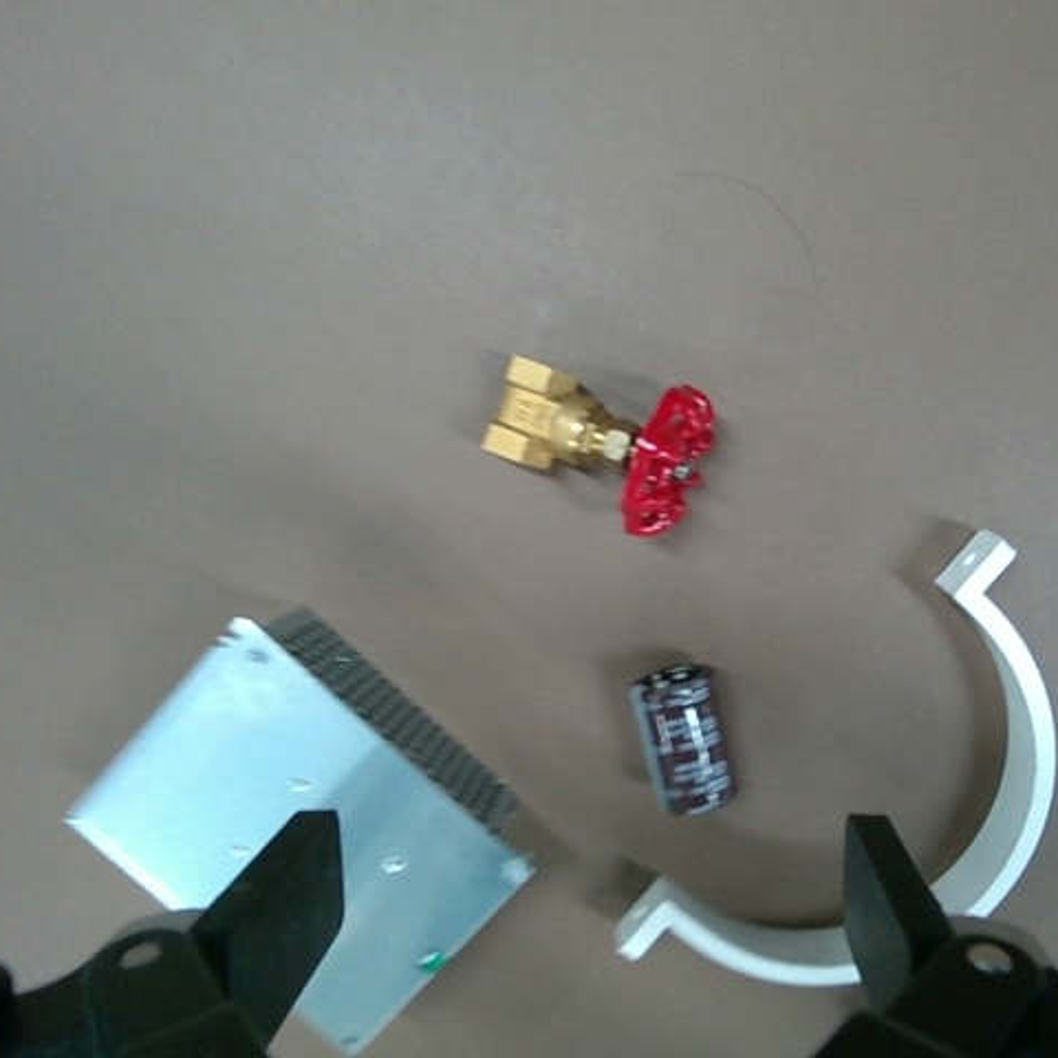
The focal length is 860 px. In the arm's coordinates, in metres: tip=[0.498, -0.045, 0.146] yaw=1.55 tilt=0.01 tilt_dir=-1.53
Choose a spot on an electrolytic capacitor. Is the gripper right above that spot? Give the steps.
Electrolytic capacitor: at (684, 737)
Where the gripper would land: (622, 668)
Error right in the picture ≈ 0.022 m
Error up in the picture ≈ -0.020 m
Picture right, in the arm's axes = (cos(yaw), sin(yaw)) = (cos(1.55), sin(1.55)) = (0.021, 1.000)
Picture up, in the arm's axes = (-sin(yaw), cos(yaw)) = (-1.000, 0.021)
Move = error right * picture right + error up * picture up = 0.022 * (0.021, 1.000) + (-0.020) * (-1.000, 0.021) = (0.020, 0.022) m
Goal = tip + move = (0.498, -0.045) + (0.020, 0.022) = (0.518, -0.023) m
Distance to move = sqrt(0.020^2 + 0.022^2) = 0.030 m
Lined up (within 0.02 m)? 0.030 >= 0.02, so no
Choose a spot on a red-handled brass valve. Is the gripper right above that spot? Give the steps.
Red-handled brass valve: at (594, 437)
Where the gripper would land: (622, 668)
Error right in the picture ≈ -0.006 m
Error up in the picture ≈ 0.085 m
Picture right, in the arm's axes = (cos(yaw), sin(yaw)) = (cos(1.55), sin(1.55)) = (0.021, 1.000)
Picture up, in the arm's axes = (-sin(yaw), cos(yaw)) = (-1.000, 0.021)
Move = error right * picture right + error up * picture up = -0.006 * (0.021, 1.000) + 0.085 * (-1.000, 0.021) = (-0.085, -0.004) m
Goal = tip + move = (0.498, -0.045) + (-0.085, -0.004) = (0.413, -0.049) m
Distance to move = sqrt((-0.085)^2 + (-0.004)^2) = 0.085 m
Lined up (within 0.02 m)? 0.085 >= 0.02, so no
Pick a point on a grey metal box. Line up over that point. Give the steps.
Grey metal box: at (353, 779)
Where the gripper would land: (622, 668)
Error right in the picture ≈ -0.089 m
Error up in the picture ≈ -0.029 m
Picture right, in the arm's axes = (cos(yaw), sin(yaw)) = (cos(1.55), sin(1.55)) = (0.021, 1.000)
Picture up, in the arm's axes = (-sin(yaw), cos(yaw)) = (-1.000, 0.021)
Move = error right * picture right + error up * picture up = -0.089 * (0.021, 1.000) + (-0.029) * (-1.000, 0.021) = (0.027, -0.090) m
Goal = tip + move = (0.498, -0.045) + (0.027, -0.090) = (0.525, -0.135) m
Distance to move = sqrt(0.027^2 + (-0.090)^2) = 0.094 m
Lined up to begin with (within 0.02 m)? 0.094 >= 0.02, so no
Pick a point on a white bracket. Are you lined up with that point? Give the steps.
White bracket: at (1015, 728)
Where the gripper would land: (622, 668)
Error right in the picture ≈ 0.144 m
Error up in the picture ≈ -0.023 m
Picture right, in the arm's axes = (cos(yaw), sin(yaw)) = (cos(1.55), sin(1.55)) = (0.021, 1.000)
Picture up, in the arm's axes = (-sin(yaw), cos(yaw)) = (-1.000, 0.021)
Move = error right * picture right + error up * picture up = 0.144 * (0.021, 1.000) + (-0.023) * (-1.000, 0.021) = (0.026, 0.144) m
Goal = tip + move = (0.498, -0.045) + (0.026, 0.144) = (0.524, 0.099) m
Distance to move = sqrt(0.026^2 + 0.144^2) = 0.146 m
Lined up (within 0.02 m)? 0.146 >= 0.02, so no
